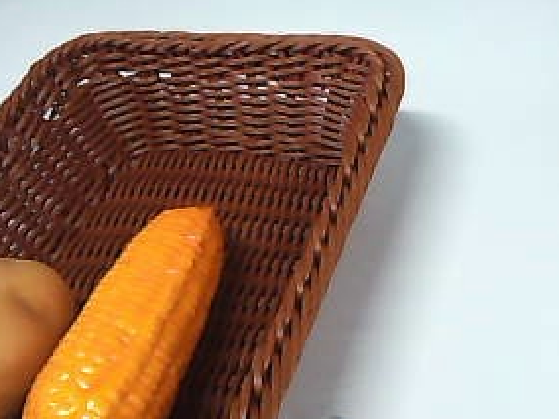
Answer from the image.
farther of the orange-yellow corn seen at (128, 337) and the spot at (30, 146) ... the spot at (30, 146)
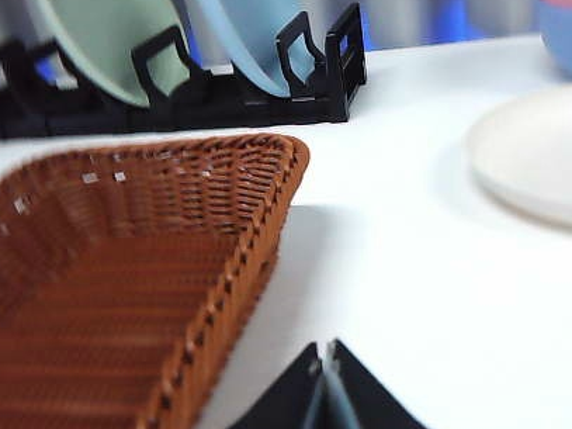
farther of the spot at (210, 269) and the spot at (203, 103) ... the spot at (203, 103)
